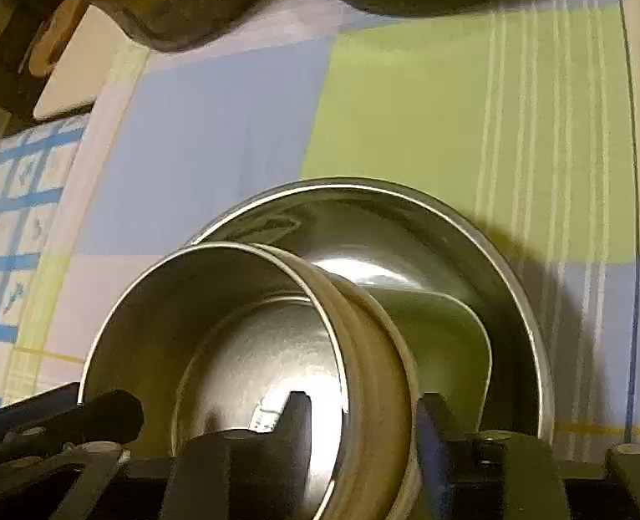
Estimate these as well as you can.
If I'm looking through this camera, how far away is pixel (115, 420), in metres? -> The camera is 0.197 metres from pixel (115, 420).
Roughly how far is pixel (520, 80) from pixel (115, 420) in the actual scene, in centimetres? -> The distance is about 24.3 centimetres.
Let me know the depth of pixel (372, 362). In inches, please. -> Close to 6.9 inches.
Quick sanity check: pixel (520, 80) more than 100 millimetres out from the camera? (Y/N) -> Y
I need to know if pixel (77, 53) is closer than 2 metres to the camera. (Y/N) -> Y
